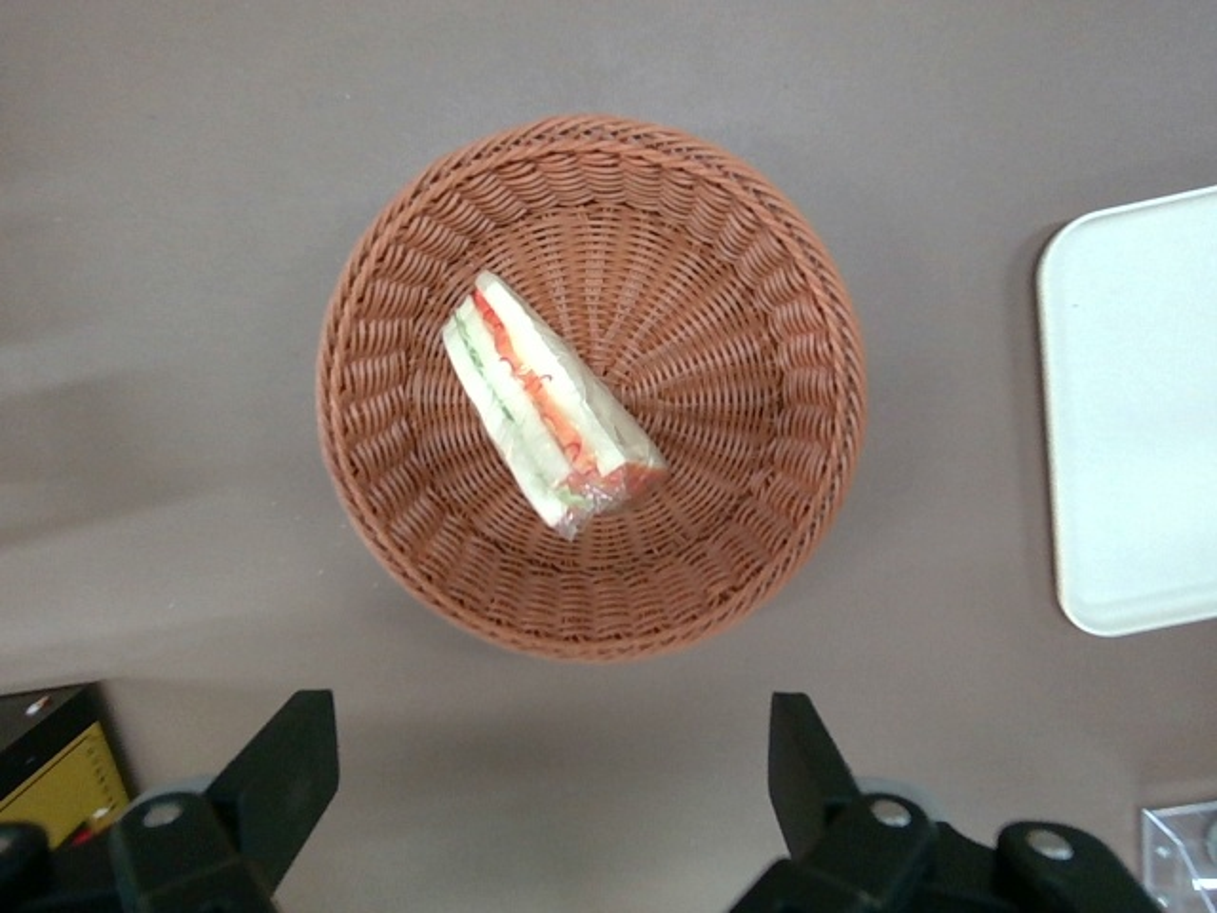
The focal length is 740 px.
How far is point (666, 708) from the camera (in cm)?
49.9
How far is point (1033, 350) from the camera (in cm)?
44.0
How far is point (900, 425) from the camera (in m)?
0.45
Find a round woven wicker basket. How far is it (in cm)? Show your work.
Location: (656, 252)
Endpoints: (346, 266), (836, 511)
Apparent size = √((836 − 346)² + (511 − 266)²) = 548 px
True size ≈ 28.9 cm
Distance from the camera = focal length × true size / apparent size = 740 × 28.9 / 548 = 39.0 cm
